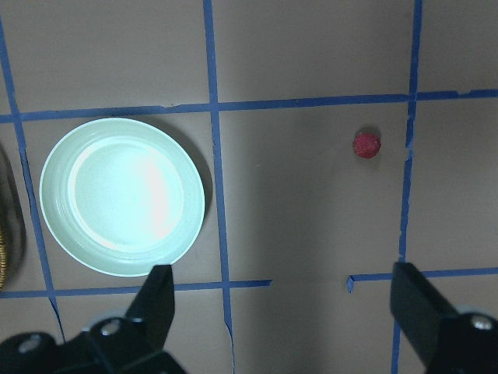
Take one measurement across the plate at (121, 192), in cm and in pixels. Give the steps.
True size ≈ 19.8 cm
Edge pixels: (48, 226), (194, 166)
Size in the image = √((194 − 48)² + (226 − 166)²) = 158 px
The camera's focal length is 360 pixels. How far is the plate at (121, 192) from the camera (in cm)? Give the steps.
Depth = focal length × true size ÷ size in the image = 360 × 19.8 ÷ 158 = 45.1 cm
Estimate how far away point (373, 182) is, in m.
0.467
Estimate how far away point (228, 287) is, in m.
0.501
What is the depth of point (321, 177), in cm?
46.3
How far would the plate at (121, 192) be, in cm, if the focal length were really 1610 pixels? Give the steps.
Depth = focal length × true size ÷ size in the image = 1610 × 19.8 ÷ 158 = 201.8 cm
